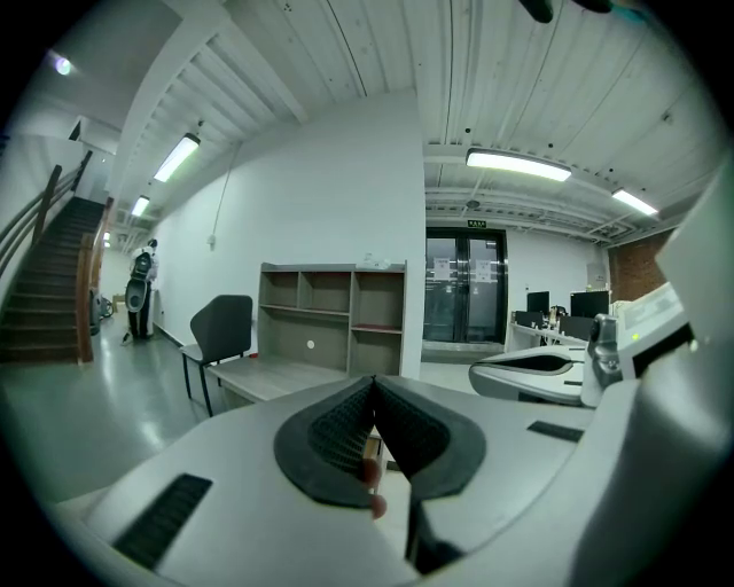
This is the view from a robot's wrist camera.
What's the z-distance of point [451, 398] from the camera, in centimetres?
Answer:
7.1 centimetres
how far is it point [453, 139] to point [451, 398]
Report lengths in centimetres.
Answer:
232.2 centimetres
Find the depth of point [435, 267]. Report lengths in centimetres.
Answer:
333.9 centimetres
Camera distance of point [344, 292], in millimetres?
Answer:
946 millimetres
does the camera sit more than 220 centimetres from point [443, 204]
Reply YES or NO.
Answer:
YES
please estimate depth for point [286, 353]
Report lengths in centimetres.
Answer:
103.0 centimetres
